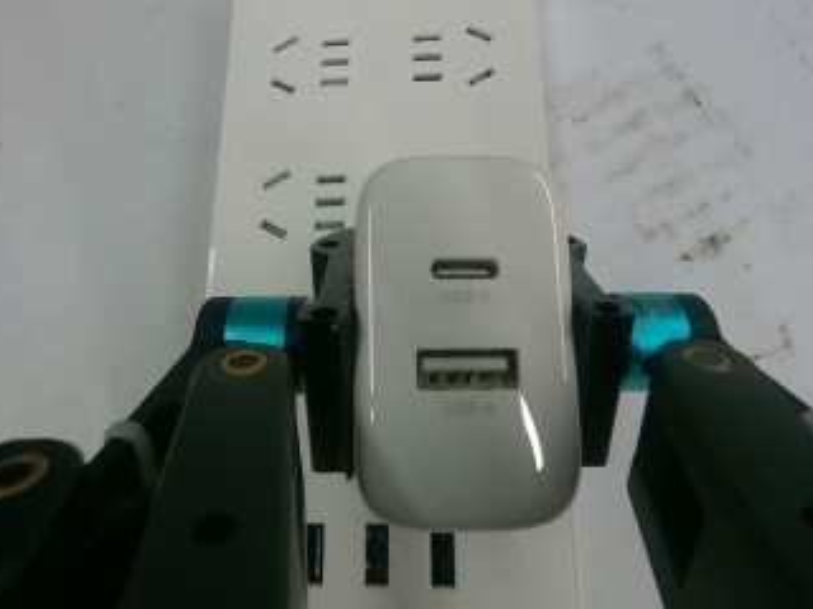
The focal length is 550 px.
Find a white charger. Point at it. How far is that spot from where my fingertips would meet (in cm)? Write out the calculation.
Where the fingertips would meet: pixel (442, 335), depth ≈ 11.2 cm
White charger: pixel (461, 336), depth ≈ 8.8 cm
Forward = object depth - fingertip depth = 8.8 - 11.2 = -2.4 cm
Right of the fingertips ≈ 0.1 cm
Down from the fingertips ≈ -0.1 cm
Total distance = √(forward² + right² + down²) = √((-2.4)² + 0.1² + (-0.1)²) = 2.4 cm
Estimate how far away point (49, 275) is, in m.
0.17
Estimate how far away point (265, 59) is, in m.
0.15
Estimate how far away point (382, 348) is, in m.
0.09
